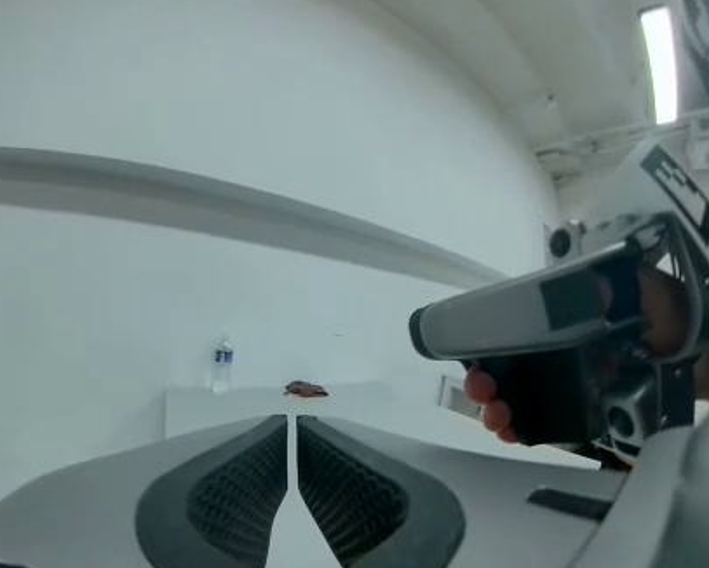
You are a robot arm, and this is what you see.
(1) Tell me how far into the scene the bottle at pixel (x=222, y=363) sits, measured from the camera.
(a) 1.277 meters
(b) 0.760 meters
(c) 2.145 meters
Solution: b
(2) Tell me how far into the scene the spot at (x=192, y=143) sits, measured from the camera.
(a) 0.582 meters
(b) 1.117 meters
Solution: a
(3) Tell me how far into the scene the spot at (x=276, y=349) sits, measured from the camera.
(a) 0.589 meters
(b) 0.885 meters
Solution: b
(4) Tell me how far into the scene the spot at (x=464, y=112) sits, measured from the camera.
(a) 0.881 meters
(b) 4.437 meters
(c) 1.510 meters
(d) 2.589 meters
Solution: c
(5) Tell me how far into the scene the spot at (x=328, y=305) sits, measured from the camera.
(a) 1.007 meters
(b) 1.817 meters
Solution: a
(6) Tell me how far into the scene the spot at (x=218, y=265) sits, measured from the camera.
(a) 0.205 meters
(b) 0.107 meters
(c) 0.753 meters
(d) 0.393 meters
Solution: c
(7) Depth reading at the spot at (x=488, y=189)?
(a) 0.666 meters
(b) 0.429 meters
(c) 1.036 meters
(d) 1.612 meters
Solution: d
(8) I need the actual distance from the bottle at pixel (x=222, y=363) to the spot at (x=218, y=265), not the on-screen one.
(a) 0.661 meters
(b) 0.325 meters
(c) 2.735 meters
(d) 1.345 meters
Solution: b
